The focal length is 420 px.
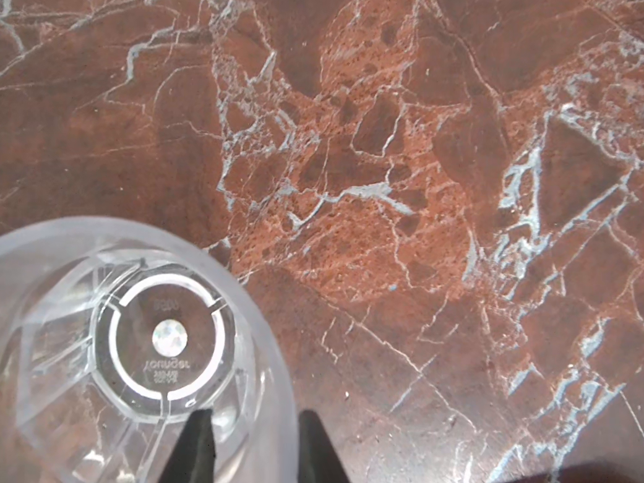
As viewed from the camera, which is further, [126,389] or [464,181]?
[464,181]

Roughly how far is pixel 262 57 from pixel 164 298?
10.4 centimetres

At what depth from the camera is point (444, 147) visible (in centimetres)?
18.6

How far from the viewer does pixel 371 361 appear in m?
0.183

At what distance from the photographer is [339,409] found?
0.180 meters

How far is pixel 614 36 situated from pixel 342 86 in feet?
0.409

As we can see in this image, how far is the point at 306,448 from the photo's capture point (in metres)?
0.085

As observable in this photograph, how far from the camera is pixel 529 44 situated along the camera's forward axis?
19.2 centimetres

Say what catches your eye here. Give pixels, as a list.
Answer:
- clear glass (164,338)

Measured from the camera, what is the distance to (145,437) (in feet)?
0.533

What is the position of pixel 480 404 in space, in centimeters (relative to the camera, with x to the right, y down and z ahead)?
(6.3, 6.2, 19.1)

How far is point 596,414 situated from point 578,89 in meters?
0.129

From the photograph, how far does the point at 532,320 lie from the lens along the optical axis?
195 millimetres

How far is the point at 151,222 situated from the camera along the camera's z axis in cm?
16.4

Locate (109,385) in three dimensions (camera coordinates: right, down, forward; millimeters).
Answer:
(-86, 54, 162)

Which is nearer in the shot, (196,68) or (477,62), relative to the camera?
(196,68)

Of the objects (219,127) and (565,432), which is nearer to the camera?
(219,127)

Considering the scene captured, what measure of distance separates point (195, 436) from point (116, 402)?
0.097 m
